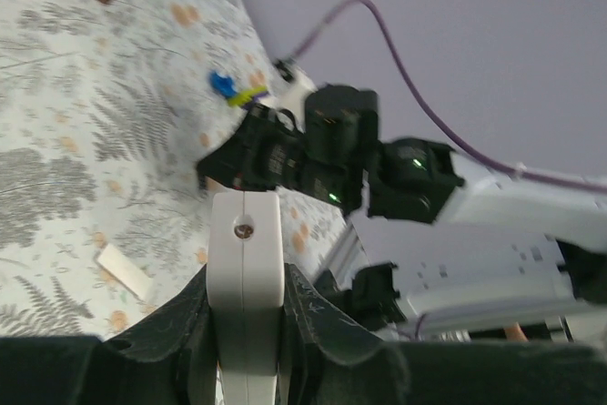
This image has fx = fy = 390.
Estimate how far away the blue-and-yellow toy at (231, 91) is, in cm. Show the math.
Physical size ≈ 8.1 cm
Endpoints: (211, 85), (258, 99)
Size in pixels = √((258 − 211)² + (99 − 85)²) = 49 px
Distance = focal length × physical size / size in pixels = 390 × 8.1 / 49 = 64.5 cm
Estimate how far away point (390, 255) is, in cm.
89.0
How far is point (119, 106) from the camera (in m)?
0.439
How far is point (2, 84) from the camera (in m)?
0.338
